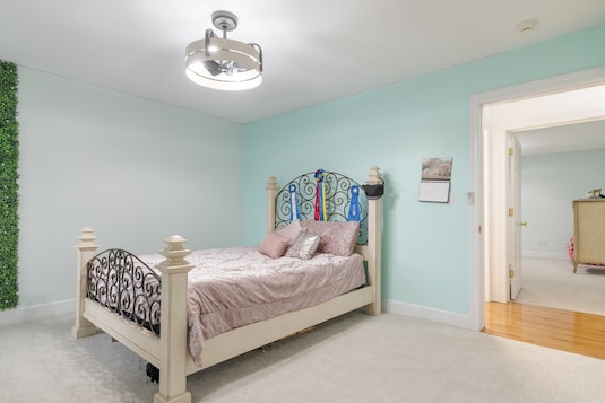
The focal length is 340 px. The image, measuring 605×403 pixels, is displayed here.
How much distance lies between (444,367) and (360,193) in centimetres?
209

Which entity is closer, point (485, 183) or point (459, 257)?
point (459, 257)

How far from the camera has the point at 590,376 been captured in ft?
7.09

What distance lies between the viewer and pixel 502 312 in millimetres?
3644

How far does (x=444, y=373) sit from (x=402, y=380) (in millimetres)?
340

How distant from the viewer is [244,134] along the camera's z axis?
5.42 meters

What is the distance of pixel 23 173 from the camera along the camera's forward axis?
3426mm

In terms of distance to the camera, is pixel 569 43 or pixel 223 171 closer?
pixel 569 43

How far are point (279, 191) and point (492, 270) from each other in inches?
114

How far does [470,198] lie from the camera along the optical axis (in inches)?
123

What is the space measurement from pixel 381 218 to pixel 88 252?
282cm

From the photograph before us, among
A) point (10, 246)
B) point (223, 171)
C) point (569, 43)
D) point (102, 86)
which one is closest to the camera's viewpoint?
point (569, 43)

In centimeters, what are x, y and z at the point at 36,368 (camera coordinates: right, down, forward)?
(-180, 113, 234)

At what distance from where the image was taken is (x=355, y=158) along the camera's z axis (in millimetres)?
4026

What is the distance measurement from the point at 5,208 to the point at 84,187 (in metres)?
0.69

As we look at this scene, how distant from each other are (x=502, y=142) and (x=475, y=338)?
98.5 inches

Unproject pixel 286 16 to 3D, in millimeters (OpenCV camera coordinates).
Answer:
(-109, -1318, 2509)

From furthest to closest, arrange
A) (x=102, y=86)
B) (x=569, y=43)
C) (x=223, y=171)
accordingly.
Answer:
(x=223, y=171) → (x=102, y=86) → (x=569, y=43)

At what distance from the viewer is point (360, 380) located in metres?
2.14

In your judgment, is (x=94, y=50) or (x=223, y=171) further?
(x=223, y=171)

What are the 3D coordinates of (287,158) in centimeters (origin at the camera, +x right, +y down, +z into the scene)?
(-20, -59, 477)

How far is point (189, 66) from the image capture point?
94.0 inches

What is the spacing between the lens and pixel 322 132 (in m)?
4.38
